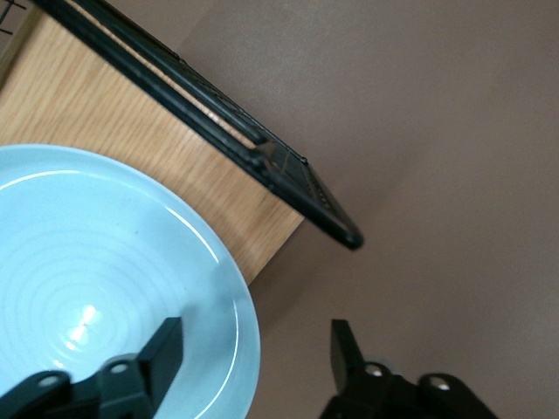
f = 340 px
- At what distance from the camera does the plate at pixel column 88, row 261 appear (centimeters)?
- 16.8 cm or so.
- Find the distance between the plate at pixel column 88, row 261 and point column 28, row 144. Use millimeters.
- approx 60 mm
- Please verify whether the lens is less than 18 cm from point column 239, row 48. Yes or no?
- No
